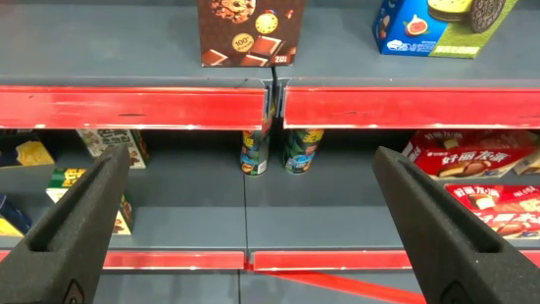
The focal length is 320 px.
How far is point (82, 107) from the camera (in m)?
0.311
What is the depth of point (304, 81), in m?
0.301
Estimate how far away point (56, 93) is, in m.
0.302
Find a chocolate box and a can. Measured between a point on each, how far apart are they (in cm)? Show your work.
Chocolate box: at (250, 18), depth ≈ 27.8 cm
Can: at (303, 140), depth ≈ 62.0 cm
Difference across the image ≈ 14.7 cm
Depth difference = 62.0 - 27.8 = 34.2 cm
Straight-line distance = sqrt(difference across the image^2 + depth difference^2) = sqrt(14.7^2 + 34.2^2) = 37.2 cm
